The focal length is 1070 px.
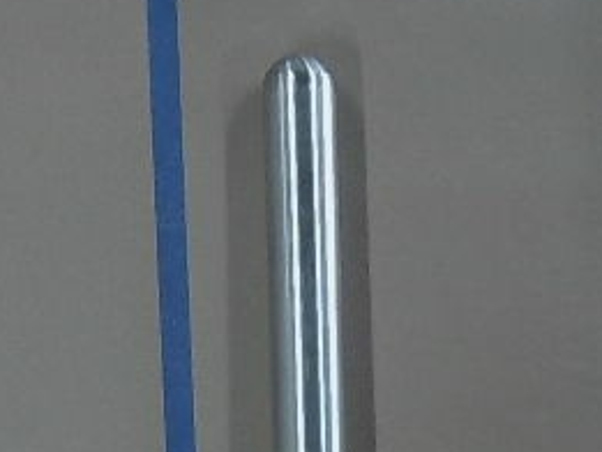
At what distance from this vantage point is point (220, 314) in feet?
1.191

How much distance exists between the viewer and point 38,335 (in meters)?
0.356

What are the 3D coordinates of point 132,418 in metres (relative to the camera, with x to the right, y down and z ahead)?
(-0.056, 0.064, 0.357)

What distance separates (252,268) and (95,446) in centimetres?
7.9

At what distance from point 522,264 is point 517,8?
3.52 inches

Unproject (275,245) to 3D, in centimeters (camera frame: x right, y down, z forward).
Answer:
(-0.8, 0.7, 35.7)

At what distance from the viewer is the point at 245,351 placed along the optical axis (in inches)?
14.30

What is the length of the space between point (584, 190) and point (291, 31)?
0.383 ft

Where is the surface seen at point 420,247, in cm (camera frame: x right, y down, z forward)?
(4.2, 0.8, 37.3)

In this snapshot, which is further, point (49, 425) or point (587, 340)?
point (587, 340)

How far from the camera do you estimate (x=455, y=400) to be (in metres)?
0.370

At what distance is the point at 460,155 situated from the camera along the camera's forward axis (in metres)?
0.376

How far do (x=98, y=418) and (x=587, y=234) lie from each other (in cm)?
18.2

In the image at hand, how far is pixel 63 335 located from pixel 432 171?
0.137 meters

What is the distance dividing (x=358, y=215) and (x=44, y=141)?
0.106 m

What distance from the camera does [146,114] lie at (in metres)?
0.365

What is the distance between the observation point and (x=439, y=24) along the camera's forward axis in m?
0.379

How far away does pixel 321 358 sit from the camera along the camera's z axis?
0.350 m

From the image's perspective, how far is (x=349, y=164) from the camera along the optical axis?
372 mm
